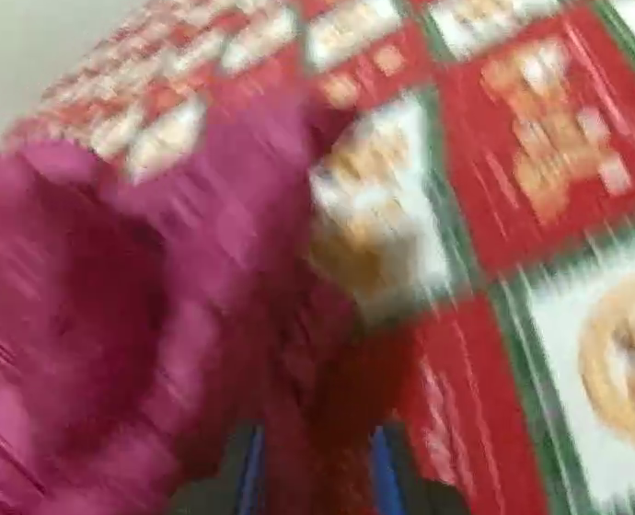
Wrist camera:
Query: which is deeper the point at x=591, y=420 or the point at x=389, y=222
Result: the point at x=389, y=222
Query: please estimate depth for the point at x=306, y=52
Use cm.
Result: 38.4 cm
Query: Please tell me the depth of the point at x=510, y=463 as seen from the camera. Use cm.
Result: 13.8 cm
Query: Find the distance between the point at x=583, y=236 and the camera. Use cm.
Result: 16.5 cm
